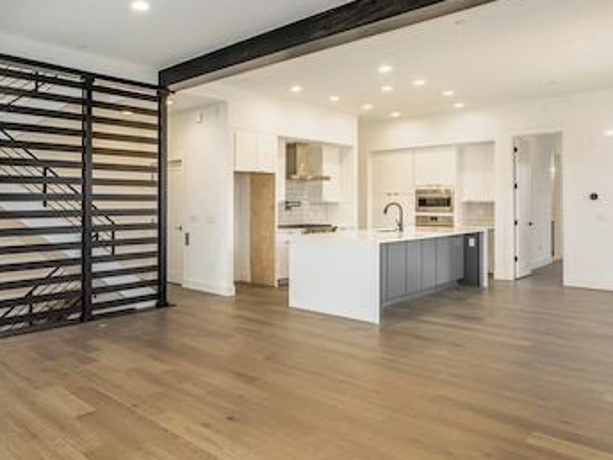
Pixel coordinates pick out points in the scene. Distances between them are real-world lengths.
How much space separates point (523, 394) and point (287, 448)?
5.84 feet

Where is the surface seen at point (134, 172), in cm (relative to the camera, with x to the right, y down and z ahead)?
(-217, -73, 575)

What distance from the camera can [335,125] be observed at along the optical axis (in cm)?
885

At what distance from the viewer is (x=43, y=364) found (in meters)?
3.77

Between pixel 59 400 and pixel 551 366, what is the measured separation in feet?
12.2

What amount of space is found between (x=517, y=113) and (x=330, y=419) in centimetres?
713

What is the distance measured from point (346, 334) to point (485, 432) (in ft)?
6.95

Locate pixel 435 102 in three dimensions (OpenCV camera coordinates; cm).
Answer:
(213, -217, 835)

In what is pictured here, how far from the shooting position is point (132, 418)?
2.87 m

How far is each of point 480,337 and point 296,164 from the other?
4.47 m

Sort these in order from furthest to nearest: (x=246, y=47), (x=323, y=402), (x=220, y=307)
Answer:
(x=220, y=307)
(x=246, y=47)
(x=323, y=402)

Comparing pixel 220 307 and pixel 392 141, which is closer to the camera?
pixel 220 307

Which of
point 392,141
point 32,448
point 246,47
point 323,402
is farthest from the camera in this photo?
point 392,141

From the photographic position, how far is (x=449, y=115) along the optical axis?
9.19 m

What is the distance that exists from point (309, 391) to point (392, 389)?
591 mm

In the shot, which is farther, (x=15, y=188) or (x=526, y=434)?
(x=15, y=188)

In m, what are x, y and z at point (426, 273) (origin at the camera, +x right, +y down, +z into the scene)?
(1.56, 0.57, 6.63)

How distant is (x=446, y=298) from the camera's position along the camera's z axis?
6.86m

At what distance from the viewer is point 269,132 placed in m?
7.54

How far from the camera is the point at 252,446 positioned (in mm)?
2611

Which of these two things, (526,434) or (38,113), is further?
(38,113)

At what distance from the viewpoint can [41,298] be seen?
4770mm

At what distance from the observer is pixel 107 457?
7.93 feet
